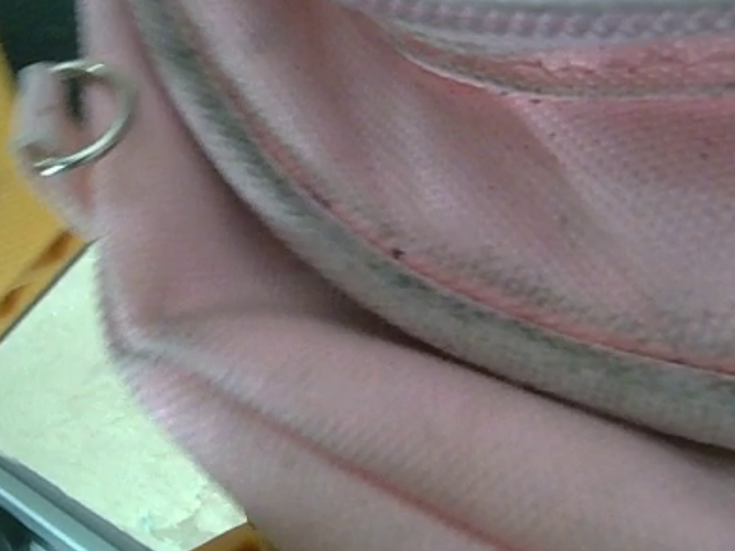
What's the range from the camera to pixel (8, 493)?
about 0.329 m
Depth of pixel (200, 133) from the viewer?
about 0.080 m
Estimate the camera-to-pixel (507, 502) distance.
about 0.063 m
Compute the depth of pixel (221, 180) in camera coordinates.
about 0.082 m
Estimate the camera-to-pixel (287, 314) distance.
about 0.077 m
